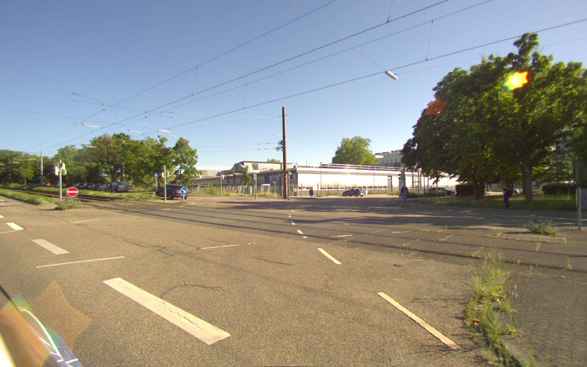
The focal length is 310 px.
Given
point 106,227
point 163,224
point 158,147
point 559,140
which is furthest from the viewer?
point 158,147

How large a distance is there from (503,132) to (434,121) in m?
5.88

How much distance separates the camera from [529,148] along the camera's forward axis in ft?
72.0

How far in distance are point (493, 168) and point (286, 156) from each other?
2157cm

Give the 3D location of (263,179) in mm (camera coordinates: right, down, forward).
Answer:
(-6000, -628, 72247)

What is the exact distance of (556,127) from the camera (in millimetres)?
20027

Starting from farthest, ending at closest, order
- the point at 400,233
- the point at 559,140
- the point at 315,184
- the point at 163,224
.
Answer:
the point at 315,184 > the point at 559,140 > the point at 163,224 > the point at 400,233

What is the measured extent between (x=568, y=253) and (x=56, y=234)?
47.1 ft

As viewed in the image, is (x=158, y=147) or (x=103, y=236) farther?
(x=158, y=147)

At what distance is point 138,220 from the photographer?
13979mm

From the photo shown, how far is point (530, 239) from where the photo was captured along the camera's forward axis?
8322 mm

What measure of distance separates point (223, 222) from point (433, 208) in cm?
1795

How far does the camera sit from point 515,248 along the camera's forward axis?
7144 mm

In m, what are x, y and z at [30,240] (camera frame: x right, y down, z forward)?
(-7.71, 1.68, 9.10)

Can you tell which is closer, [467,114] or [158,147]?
[467,114]

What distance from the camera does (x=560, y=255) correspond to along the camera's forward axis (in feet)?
20.8

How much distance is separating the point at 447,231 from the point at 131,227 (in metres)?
11.4

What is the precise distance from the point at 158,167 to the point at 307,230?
53.1 metres

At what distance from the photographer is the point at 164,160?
2232 inches

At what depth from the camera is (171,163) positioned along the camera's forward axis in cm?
5780

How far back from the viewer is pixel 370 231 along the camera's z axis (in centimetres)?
997

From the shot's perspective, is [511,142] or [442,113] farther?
[442,113]

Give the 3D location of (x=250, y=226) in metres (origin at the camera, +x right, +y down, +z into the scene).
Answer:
(-1.50, 1.65, 11.78)
